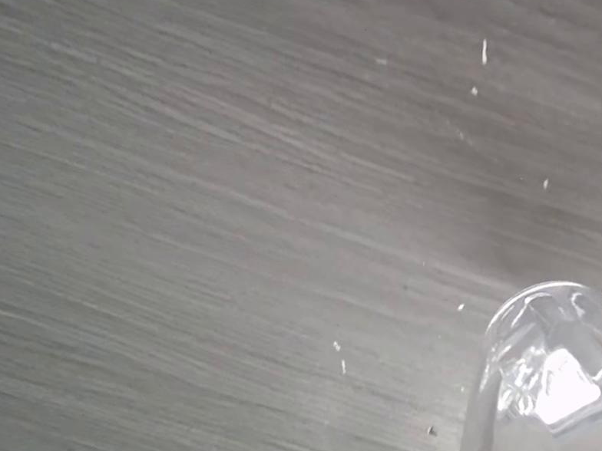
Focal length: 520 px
Next, the distance between the surface at <203, 120> and the surface at <315, 251>. Answer in millimeters. Just the number.

84

Give me the depth of the surface at <315, 251>. Answer in millimeters. Just the number.

277

How far is the surface at <443, 351> from the surface at <215, 422> (millimeters)? Just the number.

131

